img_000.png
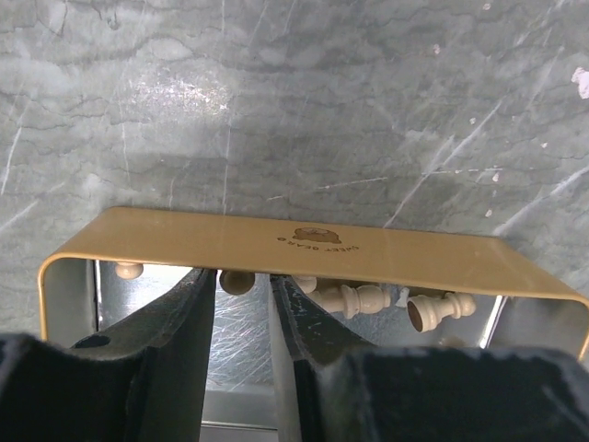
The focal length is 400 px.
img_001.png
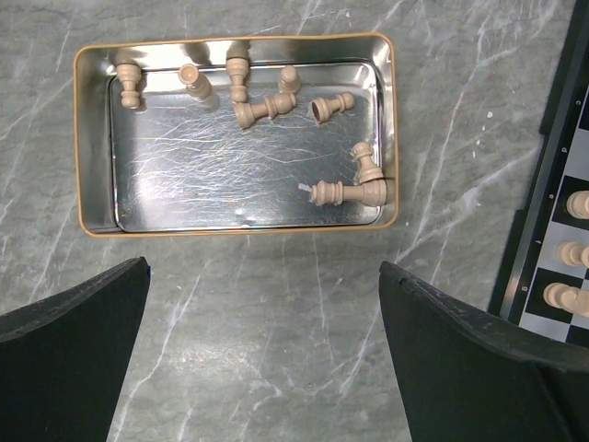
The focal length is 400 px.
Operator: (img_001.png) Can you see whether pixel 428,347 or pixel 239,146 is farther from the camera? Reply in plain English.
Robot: Between pixel 239,146 and pixel 428,347, the one that lies farther from the camera is pixel 239,146.
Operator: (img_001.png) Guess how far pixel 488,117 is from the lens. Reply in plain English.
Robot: From the lens, pixel 488,117 is about 282mm away.
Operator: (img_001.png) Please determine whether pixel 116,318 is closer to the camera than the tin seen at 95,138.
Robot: Yep.
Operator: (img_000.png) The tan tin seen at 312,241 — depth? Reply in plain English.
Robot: The distance between the lens and the tan tin seen at 312,241 is 157mm.
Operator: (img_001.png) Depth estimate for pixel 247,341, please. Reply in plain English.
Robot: The camera depth at pixel 247,341 is 285mm.
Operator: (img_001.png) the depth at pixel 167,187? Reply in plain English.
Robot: Relative to the camera, pixel 167,187 sits at a depth of 279mm.
